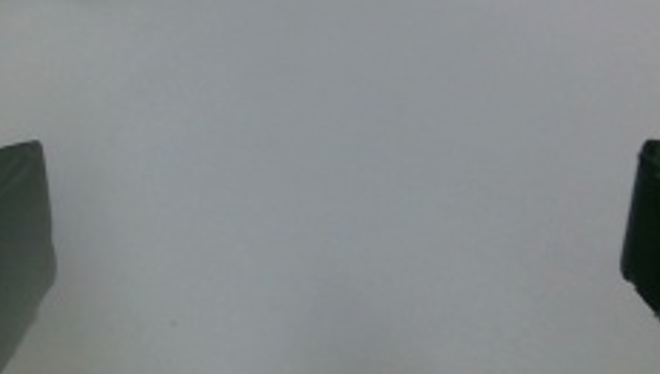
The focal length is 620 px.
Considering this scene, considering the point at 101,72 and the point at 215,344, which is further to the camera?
the point at 101,72

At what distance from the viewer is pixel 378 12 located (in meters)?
0.358

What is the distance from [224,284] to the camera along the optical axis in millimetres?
220

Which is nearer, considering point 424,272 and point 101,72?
point 424,272

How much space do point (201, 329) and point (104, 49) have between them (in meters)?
0.209

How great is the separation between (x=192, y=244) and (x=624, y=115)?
0.626ft

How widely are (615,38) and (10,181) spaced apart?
31.9 cm

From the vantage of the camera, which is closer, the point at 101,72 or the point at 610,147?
the point at 610,147

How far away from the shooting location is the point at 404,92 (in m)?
0.298

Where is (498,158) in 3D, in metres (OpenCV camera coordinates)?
(0.068, -0.012, 0.260)

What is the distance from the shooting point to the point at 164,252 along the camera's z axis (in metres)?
0.232

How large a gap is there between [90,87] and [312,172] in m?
0.143

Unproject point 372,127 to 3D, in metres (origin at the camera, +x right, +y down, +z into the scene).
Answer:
(0.019, -0.027, 0.279)

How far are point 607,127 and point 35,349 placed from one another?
23.8cm

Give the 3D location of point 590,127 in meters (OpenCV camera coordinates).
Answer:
(0.110, -0.026, 0.271)

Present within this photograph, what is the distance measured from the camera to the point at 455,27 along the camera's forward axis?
13.37 inches

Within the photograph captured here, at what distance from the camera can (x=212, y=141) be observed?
0.916 feet

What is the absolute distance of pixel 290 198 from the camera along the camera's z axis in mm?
250

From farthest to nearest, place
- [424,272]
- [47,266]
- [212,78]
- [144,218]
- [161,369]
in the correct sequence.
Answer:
[212,78] > [144,218] > [424,272] > [161,369] > [47,266]

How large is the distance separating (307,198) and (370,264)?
0.135 feet

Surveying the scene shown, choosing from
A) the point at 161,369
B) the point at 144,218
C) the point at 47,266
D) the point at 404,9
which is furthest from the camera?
the point at 404,9

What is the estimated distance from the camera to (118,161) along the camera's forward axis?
0.896 ft

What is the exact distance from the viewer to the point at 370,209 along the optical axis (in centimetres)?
24.3
